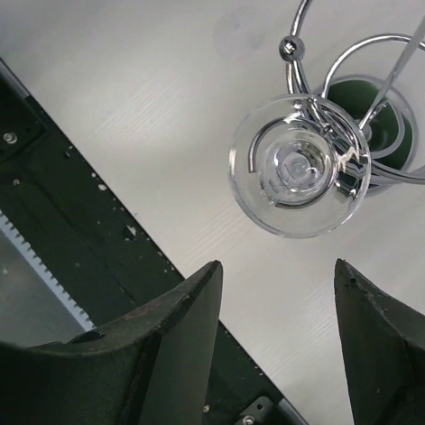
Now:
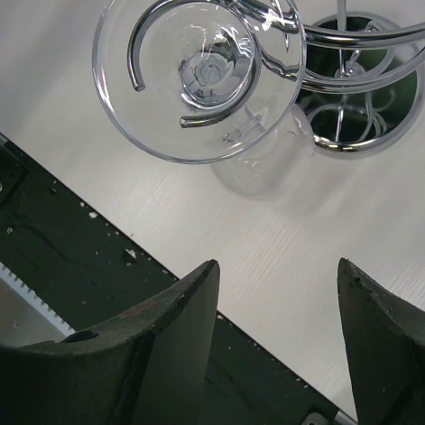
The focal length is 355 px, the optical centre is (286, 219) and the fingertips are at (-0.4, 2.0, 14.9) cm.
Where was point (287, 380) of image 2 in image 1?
[247, 366]
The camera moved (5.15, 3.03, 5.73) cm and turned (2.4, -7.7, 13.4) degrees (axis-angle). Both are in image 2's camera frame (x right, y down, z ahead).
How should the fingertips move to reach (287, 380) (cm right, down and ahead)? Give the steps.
In image 1: (247, 366)
Lens distortion: small
Without the rotation = (247, 366) rotated by (-2.4, 7.7, -13.4) degrees = (332, 383)
Disparity in x = 332 - 287 = 45 px
Pixels from centre = 332 - 286 = 46 px
Depth = (focal length * move right - pixels from centre * move ahead) / disparity = (355 * 5.15 - 46 * 5.73) / 45 = (1828.25 - 263.58) / 45 = 1564.67 / 45 = 34.8 cm
Right of the camera = (x - centre x) * depth / focal length = (287 - 286) * 34.8 / 355 = 0.1 cm
Down from the camera = (y - centre y) * depth / focal length = (380 - 219) * 34.8 / 355 = 15.8 cm
From the fingertips = (right, down, depth) - fingertips = (0.1, 15.8, 34.8) - (-0.4, 2.0, 14.9) = (0.5, 13.8, 19.9) cm
Between the fingers? no
